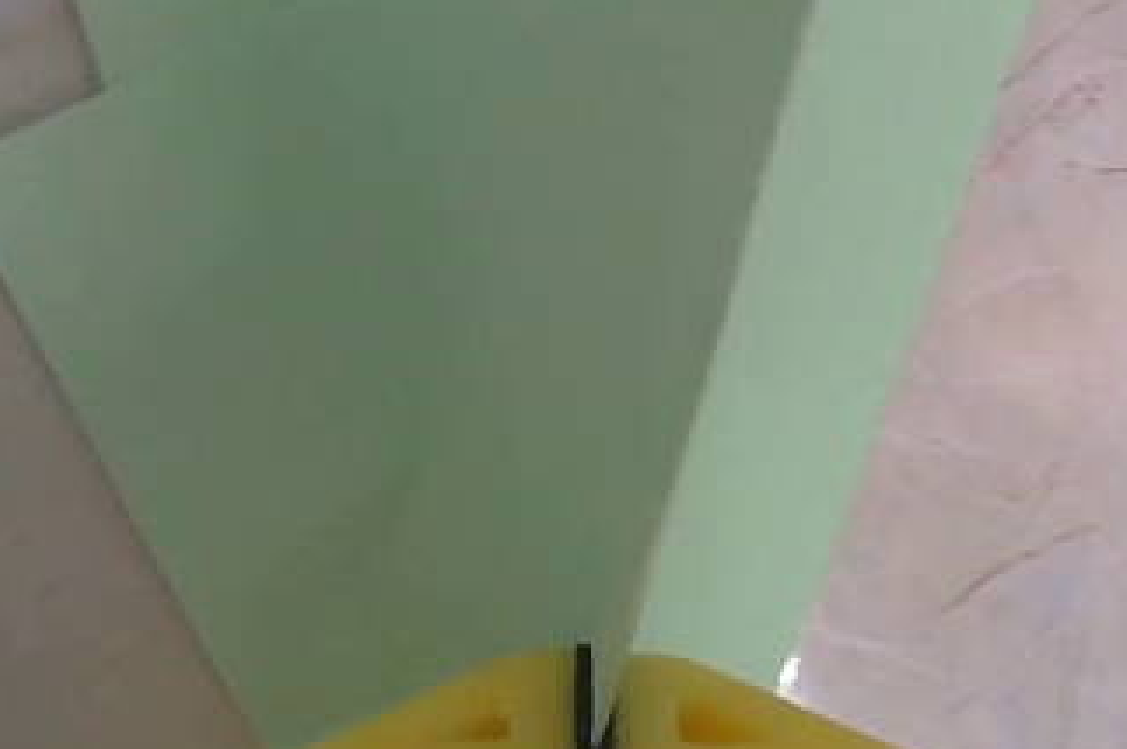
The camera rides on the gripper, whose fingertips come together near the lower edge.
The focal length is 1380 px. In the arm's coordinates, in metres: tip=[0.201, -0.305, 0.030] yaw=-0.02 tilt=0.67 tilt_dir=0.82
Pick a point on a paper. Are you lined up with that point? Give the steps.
Paper: at (502, 1)
Where the gripper would land if lowered vertically: (511, 678)
Gap right in the picture ≈ -0.001 m
Gap up in the picture ≈ 0.052 m
Picture right, in the arm's axes = (cos(yaw), sin(yaw)) = (cos(-0.02), sin(-0.02)) = (1.000, -0.020)
Picture up, in the arm's axes = (-sin(yaw), cos(yaw)) = (0.020, 1.000)
Move = gap right × picture right + gap up × picture up = -0.001 × (1.000, -0.020) + 0.052 × (0.020, 1.000) = (0.000, 0.052) m
Goal = tip + move = (0.201, -0.305) + (0.000, 0.052) = (0.201, -0.253) m
Length of the move = √(0.000² + 0.052²) = 0.052 m
Lined up (within 0.02 m)? 0.052 ≥ 0.02, so no
